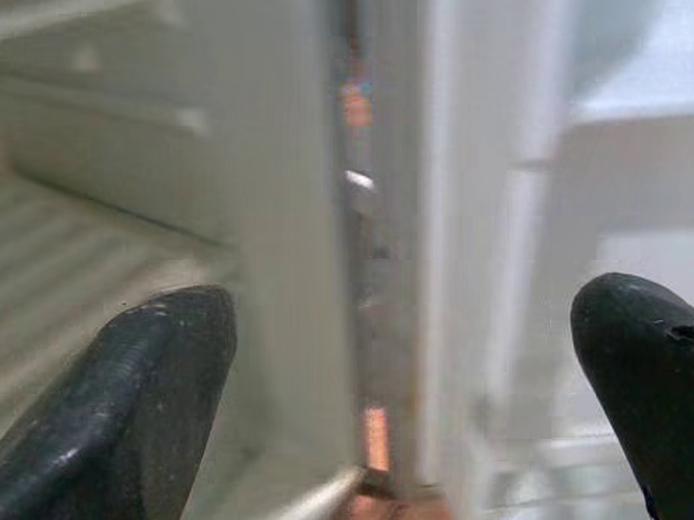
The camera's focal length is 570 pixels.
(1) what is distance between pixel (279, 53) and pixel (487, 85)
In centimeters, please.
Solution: approx. 12.4cm
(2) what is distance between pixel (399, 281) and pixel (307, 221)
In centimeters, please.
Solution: approx. 7.3cm
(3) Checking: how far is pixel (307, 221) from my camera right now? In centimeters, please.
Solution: approx. 38.2cm
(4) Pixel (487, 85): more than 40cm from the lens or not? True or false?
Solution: false
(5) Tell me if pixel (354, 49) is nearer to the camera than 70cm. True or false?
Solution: true
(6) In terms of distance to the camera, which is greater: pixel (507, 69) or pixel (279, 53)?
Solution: pixel (279, 53)
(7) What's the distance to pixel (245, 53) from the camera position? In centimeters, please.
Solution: approx. 32.9cm
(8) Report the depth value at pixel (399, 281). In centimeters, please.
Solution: approx. 37.7cm
